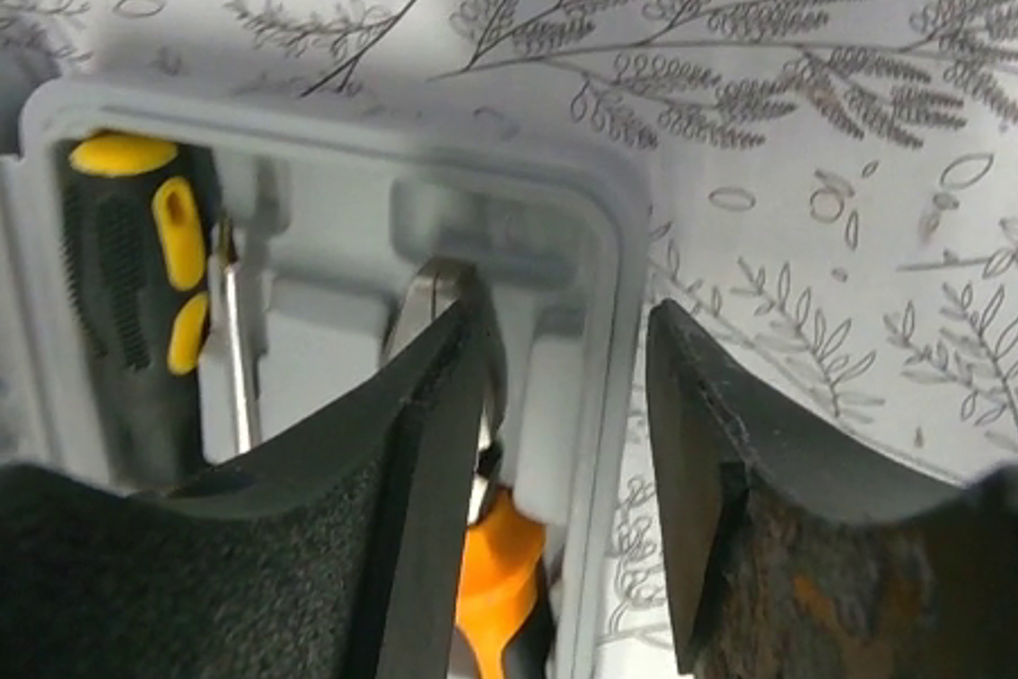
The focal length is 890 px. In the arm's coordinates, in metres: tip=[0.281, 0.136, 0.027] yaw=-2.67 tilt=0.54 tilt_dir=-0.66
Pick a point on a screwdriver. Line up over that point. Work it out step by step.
Screwdriver: at (136, 190)
Where the gripper would land: (573, 303)
Error right in the picture ≈ -0.082 m
Error up in the picture ≈ 0.016 m
Picture right, in the arm's axes = (cos(yaw), sin(yaw)) = (cos(-2.67), sin(-2.67)) = (-0.891, -0.454)
Picture up, in the arm's axes = (-sin(yaw), cos(yaw)) = (0.454, -0.891)
Move = error right * picture right + error up * picture up = -0.082 * (-0.891, -0.454) + 0.016 * (0.454, -0.891) = (0.080, 0.023) m
Goal = tip + move = (0.281, 0.136) + (0.080, 0.023) = (0.361, 0.159) m
Distance to move = sqrt(0.080^2 + 0.023^2) = 0.083 m
Lined up before the move (within 0.02 m)? 0.083 >= 0.02, so no
